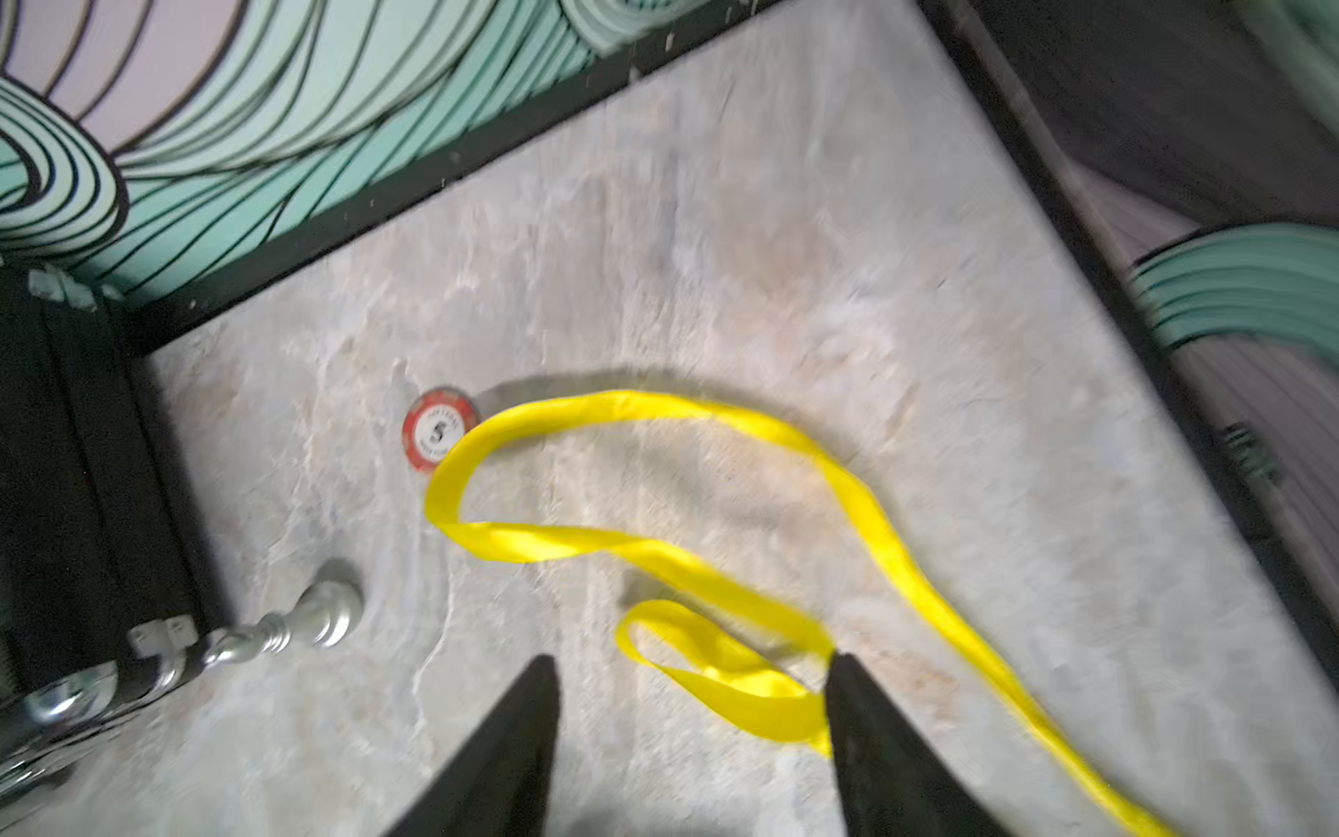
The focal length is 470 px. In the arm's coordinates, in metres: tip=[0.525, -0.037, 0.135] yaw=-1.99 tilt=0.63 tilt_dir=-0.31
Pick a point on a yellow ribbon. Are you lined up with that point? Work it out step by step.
Yellow ribbon: at (650, 549)
Where the gripper would land if lowered vertically: (704, 576)
Offset right in the picture ~ -0.025 m
Offset up in the picture ~ 0.011 m
Picture right, in the arm's axes = (cos(yaw), sin(yaw)) = (cos(-1.99), sin(-1.99)) = (-0.407, -0.913)
Picture up, in the arm's axes = (-sin(yaw), cos(yaw)) = (0.913, -0.407)
Move = offset right * picture right + offset up * picture up = -0.025 * (-0.407, -0.913) + 0.011 * (0.913, -0.407) = (0.020, 0.018) m
Goal = tip + move = (0.525, -0.037) + (0.020, 0.018) = (0.545, -0.019) m
Distance to move = sqrt(0.020**2 + 0.018**2) = 0.027 m
Lined up (within 0.02 m)? 0.027 >= 0.02, so no
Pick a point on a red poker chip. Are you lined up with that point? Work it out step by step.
Red poker chip: at (438, 431)
Where the gripper would land if lowered vertically: (704, 576)
Offset right in the picture ~ -0.137 m
Offset up in the picture ~ 0.064 m
Picture right, in the arm's axes = (cos(yaw), sin(yaw)) = (cos(-1.99), sin(-1.99)) = (-0.407, -0.913)
Picture up, in the arm's axes = (-sin(yaw), cos(yaw)) = (0.913, -0.407)
Move = offset right * picture right + offset up * picture up = -0.137 * (-0.407, -0.913) + 0.064 * (0.913, -0.407) = (0.114, 0.099) m
Goal = tip + move = (0.525, -0.037) + (0.114, 0.099) = (0.639, 0.062) m
Distance to move = sqrt(0.114**2 + 0.099**2) = 0.151 m
Lined up (within 0.02 m)? 0.151 >= 0.02, so no
